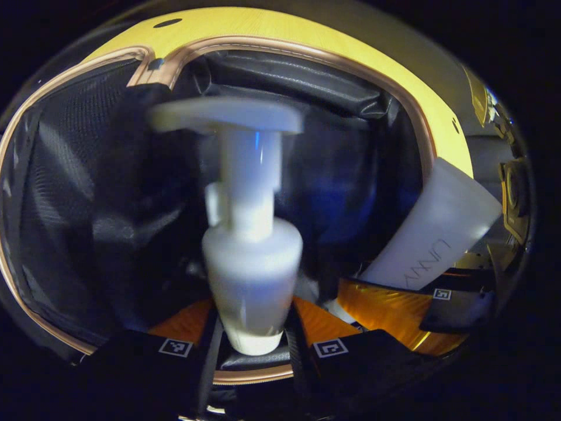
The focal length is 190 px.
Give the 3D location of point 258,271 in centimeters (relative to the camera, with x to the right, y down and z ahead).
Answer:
(-0.8, 2.6, 6.7)

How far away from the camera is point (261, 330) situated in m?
0.086

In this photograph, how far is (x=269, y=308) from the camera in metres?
0.078

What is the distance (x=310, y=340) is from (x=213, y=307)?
2.57 inches

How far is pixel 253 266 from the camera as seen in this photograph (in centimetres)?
6.7

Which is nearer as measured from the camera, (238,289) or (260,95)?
(238,289)

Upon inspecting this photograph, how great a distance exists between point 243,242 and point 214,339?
0.064 metres

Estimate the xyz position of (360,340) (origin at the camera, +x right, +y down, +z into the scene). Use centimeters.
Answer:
(4.1, 6.9, 6.2)

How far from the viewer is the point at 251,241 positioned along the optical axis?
7.0 cm

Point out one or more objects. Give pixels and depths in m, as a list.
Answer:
- smooth white pump bottle (250,280): 0.068 m

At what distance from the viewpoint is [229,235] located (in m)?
0.071

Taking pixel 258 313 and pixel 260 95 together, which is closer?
pixel 258 313

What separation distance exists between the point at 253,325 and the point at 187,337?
36 millimetres

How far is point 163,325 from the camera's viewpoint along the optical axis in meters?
0.069

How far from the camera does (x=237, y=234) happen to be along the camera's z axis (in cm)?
7.0

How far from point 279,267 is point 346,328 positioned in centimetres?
6.2

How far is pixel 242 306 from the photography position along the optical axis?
7.4cm
